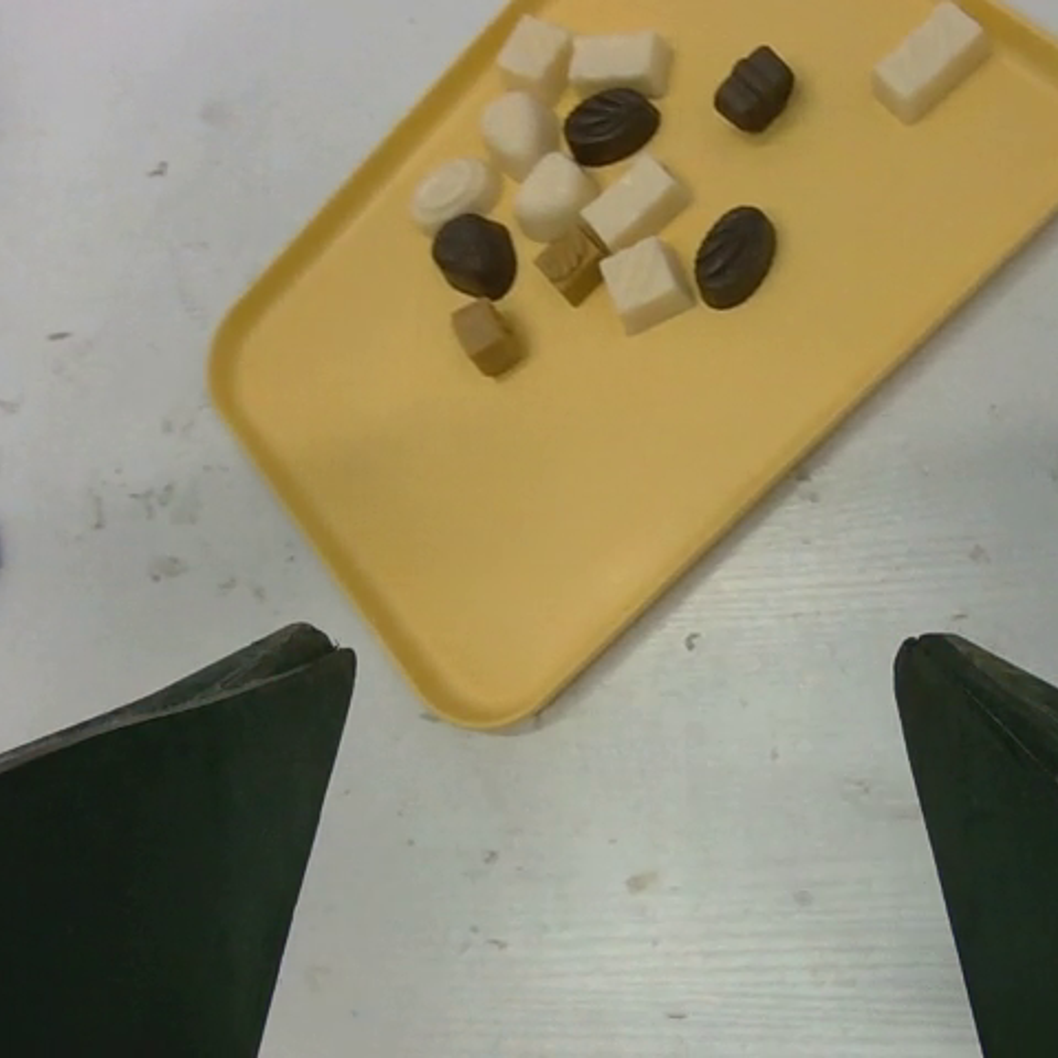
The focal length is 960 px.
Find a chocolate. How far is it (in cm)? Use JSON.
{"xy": [613, 122], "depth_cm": 35.2}
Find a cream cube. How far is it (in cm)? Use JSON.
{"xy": [646, 285], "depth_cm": 33.5}
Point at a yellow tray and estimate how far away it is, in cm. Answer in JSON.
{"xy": [516, 501], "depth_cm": 35.5}
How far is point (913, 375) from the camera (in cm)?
31.5
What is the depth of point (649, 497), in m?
0.337
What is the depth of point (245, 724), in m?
0.112
